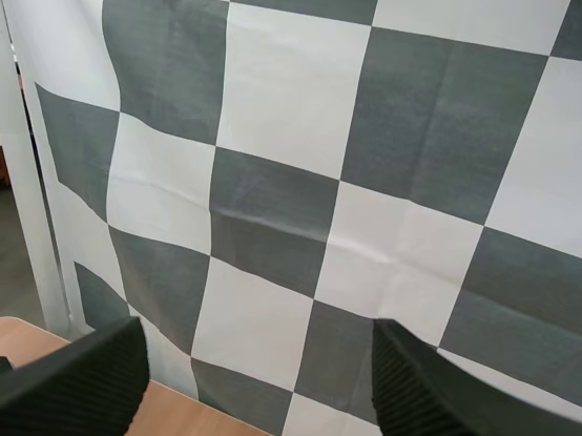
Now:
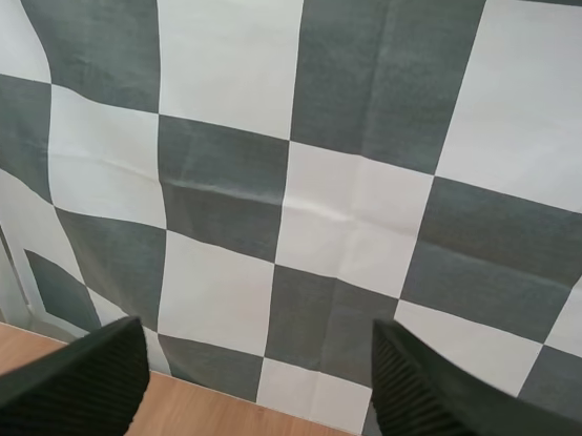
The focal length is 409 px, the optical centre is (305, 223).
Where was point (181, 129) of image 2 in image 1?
[235, 162]
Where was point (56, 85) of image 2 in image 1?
[124, 113]
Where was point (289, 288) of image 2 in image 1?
[325, 325]
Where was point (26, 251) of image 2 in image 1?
[76, 264]
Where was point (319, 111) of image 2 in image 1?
[372, 155]
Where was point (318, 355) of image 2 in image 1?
[349, 396]
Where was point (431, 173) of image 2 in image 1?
[480, 223]
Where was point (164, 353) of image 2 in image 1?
[194, 377]
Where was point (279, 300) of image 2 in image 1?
[315, 336]
